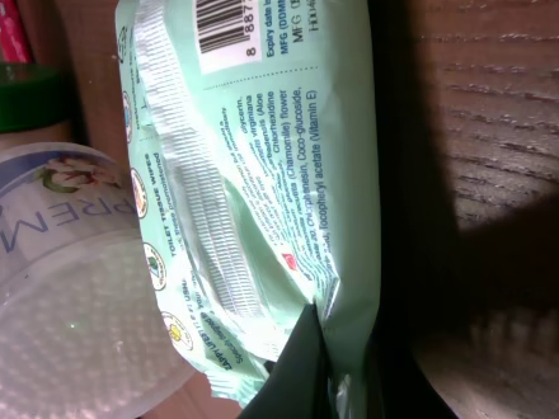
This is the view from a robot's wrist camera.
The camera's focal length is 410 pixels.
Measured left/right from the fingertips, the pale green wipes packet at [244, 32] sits 16 millimetres left.
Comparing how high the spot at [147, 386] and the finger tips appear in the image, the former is lower.
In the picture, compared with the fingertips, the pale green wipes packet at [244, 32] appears higher.
